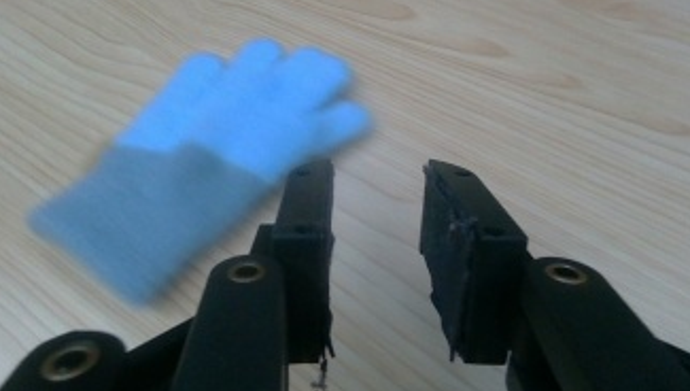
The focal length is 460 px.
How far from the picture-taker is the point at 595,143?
19.4cm

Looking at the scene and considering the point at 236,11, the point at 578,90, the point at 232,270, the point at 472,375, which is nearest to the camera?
the point at 232,270

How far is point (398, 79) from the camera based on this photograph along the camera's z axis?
210mm

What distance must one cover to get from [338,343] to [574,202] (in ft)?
0.35

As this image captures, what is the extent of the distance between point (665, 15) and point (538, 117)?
10.0 cm

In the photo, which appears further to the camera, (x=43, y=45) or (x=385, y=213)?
(x=43, y=45)

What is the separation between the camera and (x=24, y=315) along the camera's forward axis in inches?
6.28

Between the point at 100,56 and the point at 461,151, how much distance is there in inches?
6.87

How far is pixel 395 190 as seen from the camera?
18.3 centimetres

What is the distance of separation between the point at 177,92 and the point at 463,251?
0.16m

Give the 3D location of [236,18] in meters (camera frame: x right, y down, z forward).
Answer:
(-0.055, -0.090, 0.228)

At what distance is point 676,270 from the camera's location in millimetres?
169

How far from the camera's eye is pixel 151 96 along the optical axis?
0.671ft

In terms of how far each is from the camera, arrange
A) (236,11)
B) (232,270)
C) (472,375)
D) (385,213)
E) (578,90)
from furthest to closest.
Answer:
(236,11), (578,90), (385,213), (472,375), (232,270)

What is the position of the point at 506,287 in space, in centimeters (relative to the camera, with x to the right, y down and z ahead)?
(2.7, 1.5, 7.8)

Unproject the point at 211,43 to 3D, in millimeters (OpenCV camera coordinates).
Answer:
(-65, -74, 220)

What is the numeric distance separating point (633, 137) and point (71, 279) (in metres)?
0.23

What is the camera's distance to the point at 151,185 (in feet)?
0.54

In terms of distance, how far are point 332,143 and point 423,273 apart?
0.06 m

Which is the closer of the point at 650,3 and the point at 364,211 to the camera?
the point at 364,211

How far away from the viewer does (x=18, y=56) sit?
0.22 meters

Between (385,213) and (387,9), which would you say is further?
(387,9)

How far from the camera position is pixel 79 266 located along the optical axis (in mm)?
168
